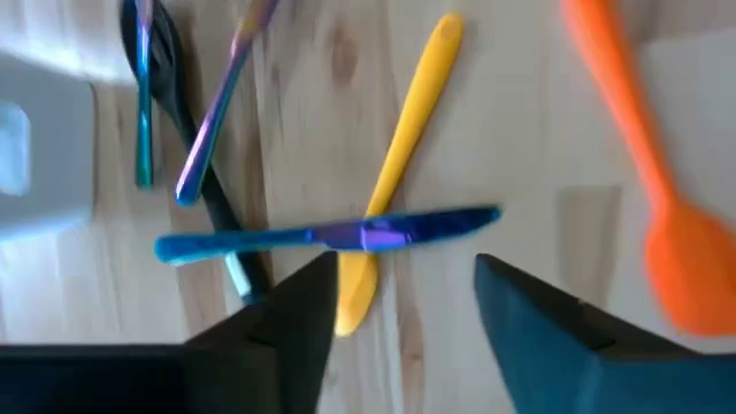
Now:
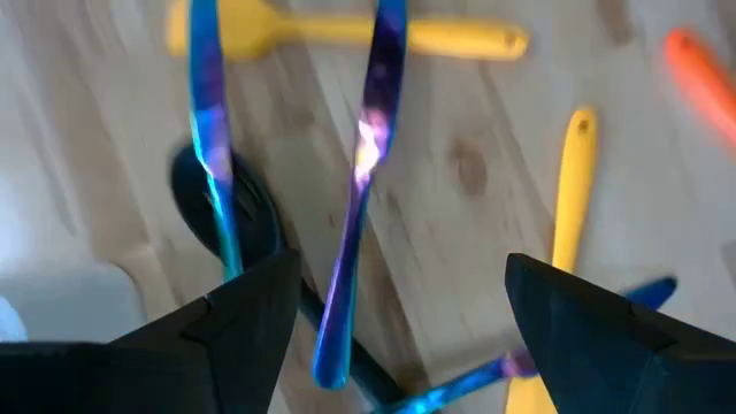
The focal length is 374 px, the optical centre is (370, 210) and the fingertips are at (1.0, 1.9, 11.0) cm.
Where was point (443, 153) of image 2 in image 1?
[324, 36]
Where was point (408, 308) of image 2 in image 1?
[267, 167]
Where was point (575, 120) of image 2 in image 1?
[440, 23]
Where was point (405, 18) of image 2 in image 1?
out of view
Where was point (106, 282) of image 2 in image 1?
[76, 91]
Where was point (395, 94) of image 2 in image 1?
out of view
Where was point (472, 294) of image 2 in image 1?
[317, 172]
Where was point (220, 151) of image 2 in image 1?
[146, 1]
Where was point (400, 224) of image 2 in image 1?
[276, 96]
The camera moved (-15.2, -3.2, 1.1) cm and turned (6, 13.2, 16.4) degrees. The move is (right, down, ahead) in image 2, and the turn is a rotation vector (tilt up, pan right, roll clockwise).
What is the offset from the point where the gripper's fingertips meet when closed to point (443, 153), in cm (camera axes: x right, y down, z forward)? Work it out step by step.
In image 1: (324, 36)
Lens distortion: small
With the camera's turn undone = (324, 36) rotated by (-6, -13.2, -16.4) degrees = (193, 104)
Shift in x = 193 - 443 = -250 px
Pixels from centre = 193 - 370 = -177 px
Depth = (focal length · move right - pixels from centre · move ahead) / shift = (374 · (-15.2) - (-177) · 1.1) / (-250) = (-5684.8 - (-194.7)) / (-250) = -5490.1 / (-250) = 22.0 cm
Right of the camera = (x - centre x) · depth / focal length = (443 - 370) · 22.0 / 374 = 4.3 cm
Down from the camera = (y - centre y) · depth / focal length = (153 - 210) · 22.0 / 374 = -3.4 cm
From the fingertips = (right, down, depth) - fingertips = (4.3, -3.4, 22.0) - (1.0, 1.9, 11.0) = (3.3, -5.3, 11.0) cm
Between the fingers? no
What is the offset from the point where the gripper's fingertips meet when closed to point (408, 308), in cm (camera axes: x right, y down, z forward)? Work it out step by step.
In image 1: (267, 167)
Lens distortion: small
With the camera's turn undone = (267, 167) rotated by (-6, -13.2, -16.4) degrees = (164, 251)
Shift in x = 164 - 408 = -244 px
Pixels from centre = 164 - 370 = -206 px
Depth = (focal length · move right - pixels from centre · move ahead) / shift = (374 · (-15.2) - (-206) · 1.1) / (-244) = (-5684.8 - (-226.6)) / (-244) = -5458.2 / (-244) = 22.4 cm
Right of the camera = (x - centre x) · depth / focal length = (408 - 370) · 22.4 / 374 = 2.3 cm
Down from the camera = (y - centre y) · depth / focal length = (308 - 210) · 22.4 / 374 = 5.9 cm
From the fingertips = (right, down, depth) - fingertips = (2.3, 5.9, 22.4) - (1.0, 1.9, 11.0) = (1.3, 4.0, 11.4) cm
Between the fingers? no
